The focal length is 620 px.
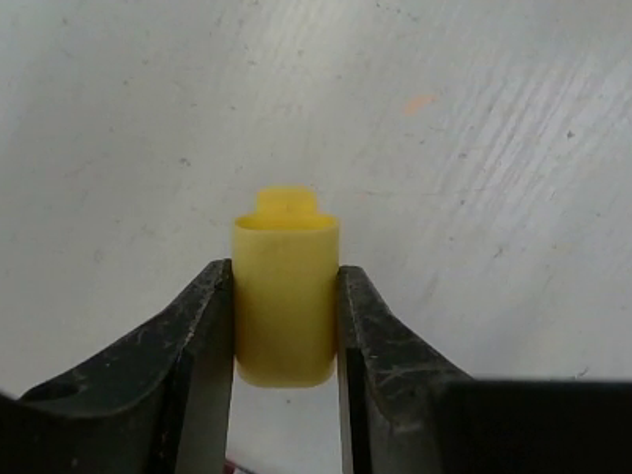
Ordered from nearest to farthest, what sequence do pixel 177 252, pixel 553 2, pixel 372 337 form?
pixel 372 337 → pixel 553 2 → pixel 177 252

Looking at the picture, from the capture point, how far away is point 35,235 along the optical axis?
190 mm

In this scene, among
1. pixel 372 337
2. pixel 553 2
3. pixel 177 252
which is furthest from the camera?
pixel 177 252

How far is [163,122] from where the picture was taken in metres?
0.179

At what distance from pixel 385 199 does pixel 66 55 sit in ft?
0.332

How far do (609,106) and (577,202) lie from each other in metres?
0.028

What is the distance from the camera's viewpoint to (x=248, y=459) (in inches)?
8.16

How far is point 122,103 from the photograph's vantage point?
0.178m

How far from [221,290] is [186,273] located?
0.070 metres

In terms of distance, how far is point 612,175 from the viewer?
176 mm

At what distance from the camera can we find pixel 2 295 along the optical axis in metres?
0.197

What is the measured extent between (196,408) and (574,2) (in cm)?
14.4

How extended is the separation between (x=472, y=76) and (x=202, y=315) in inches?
4.20

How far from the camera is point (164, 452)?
74mm

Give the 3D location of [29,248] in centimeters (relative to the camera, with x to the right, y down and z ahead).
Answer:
(-8.9, 0.3, 19.2)

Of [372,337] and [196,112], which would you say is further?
[196,112]

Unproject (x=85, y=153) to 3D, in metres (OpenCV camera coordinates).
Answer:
(-0.069, -0.025, 0.183)

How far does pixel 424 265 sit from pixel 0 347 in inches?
5.47

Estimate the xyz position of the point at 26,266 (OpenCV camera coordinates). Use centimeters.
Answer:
(-9.1, 0.9, 19.4)

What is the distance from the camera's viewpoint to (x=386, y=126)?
176 millimetres

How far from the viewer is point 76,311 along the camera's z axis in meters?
0.197

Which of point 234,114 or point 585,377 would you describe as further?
point 585,377

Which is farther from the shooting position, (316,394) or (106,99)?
(316,394)
